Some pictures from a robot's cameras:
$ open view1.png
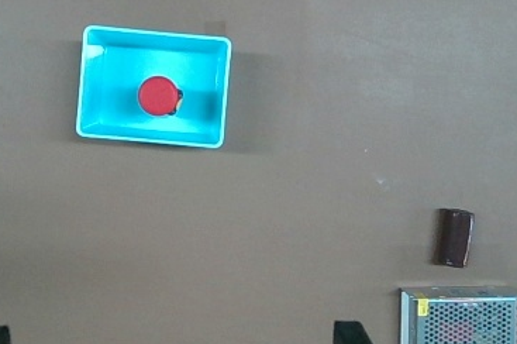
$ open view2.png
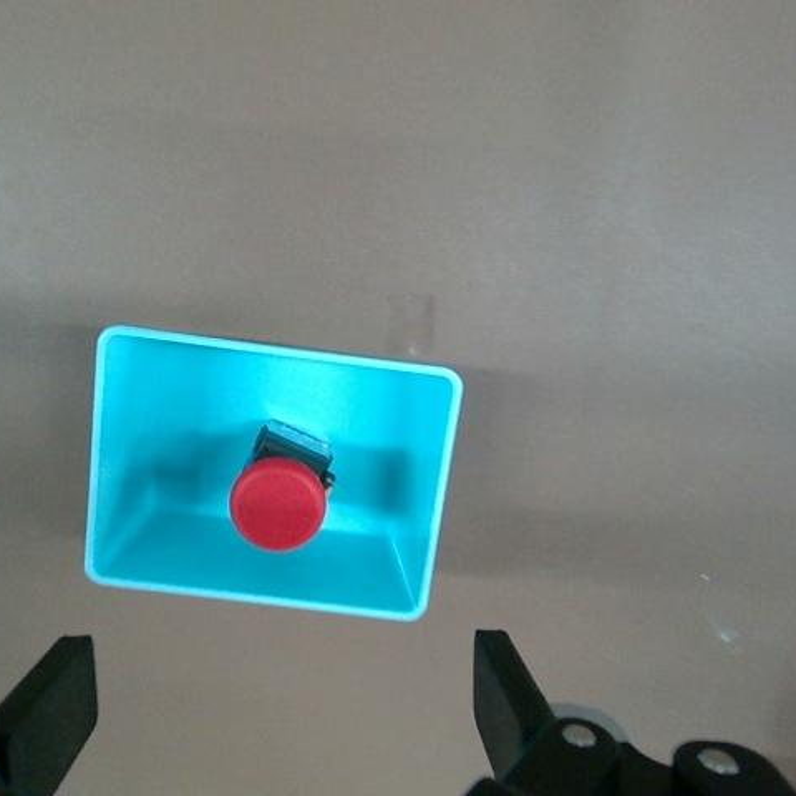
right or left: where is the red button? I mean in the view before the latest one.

left

